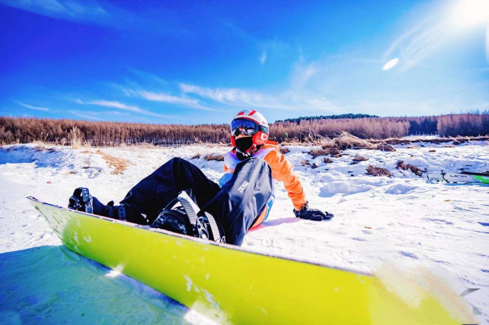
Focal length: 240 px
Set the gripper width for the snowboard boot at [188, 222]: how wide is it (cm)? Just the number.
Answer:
10.9
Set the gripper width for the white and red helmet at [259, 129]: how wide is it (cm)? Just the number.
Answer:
26.5
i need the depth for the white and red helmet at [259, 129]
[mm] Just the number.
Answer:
1575
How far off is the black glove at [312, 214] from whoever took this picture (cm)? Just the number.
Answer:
177.0
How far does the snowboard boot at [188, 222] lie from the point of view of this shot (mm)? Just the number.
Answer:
903
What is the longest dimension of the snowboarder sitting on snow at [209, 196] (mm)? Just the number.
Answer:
1195
